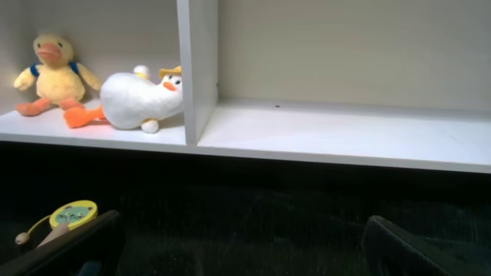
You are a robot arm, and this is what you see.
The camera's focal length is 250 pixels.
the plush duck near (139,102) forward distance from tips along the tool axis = 220 millimeters
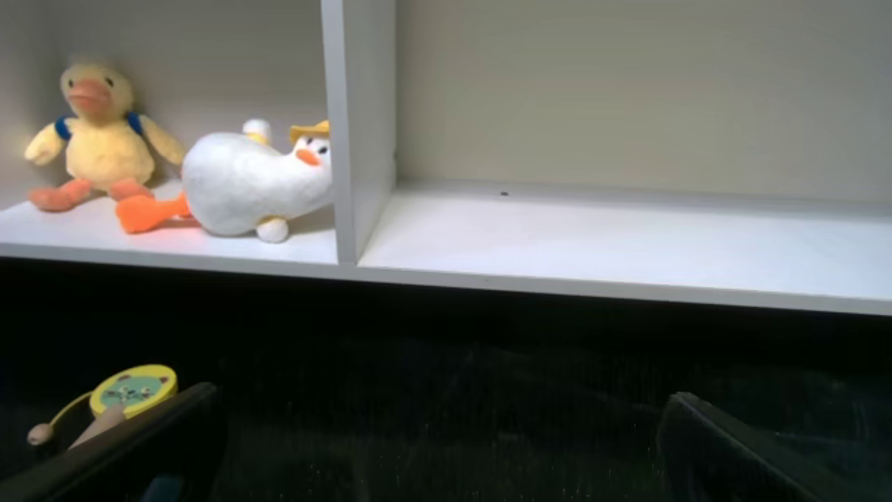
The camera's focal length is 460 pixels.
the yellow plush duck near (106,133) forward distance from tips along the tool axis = 307 millimeters
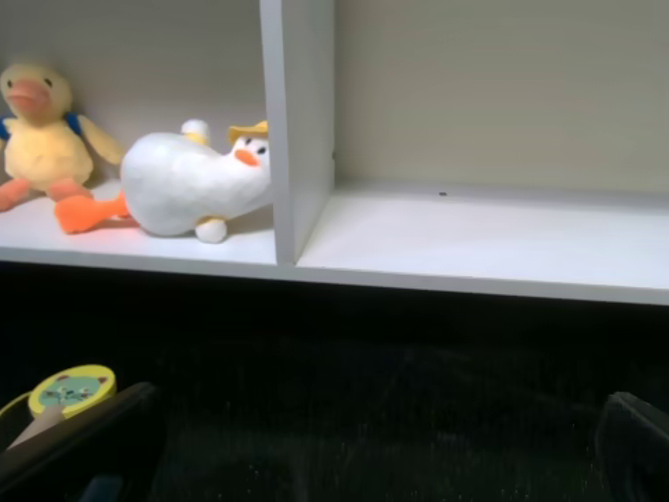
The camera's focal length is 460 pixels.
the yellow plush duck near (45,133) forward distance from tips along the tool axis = 307 millimeters
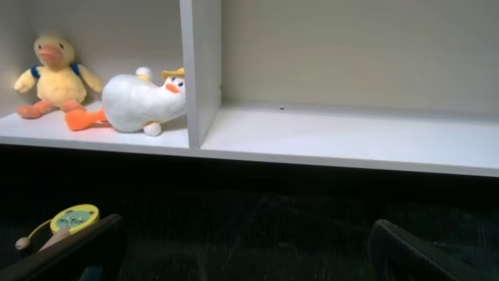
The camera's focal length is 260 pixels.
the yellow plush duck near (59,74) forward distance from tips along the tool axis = 307 millimeters
